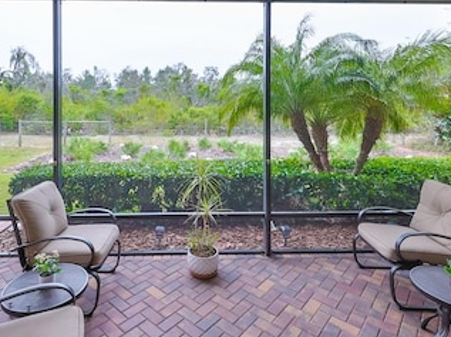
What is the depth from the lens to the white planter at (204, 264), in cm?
284.4
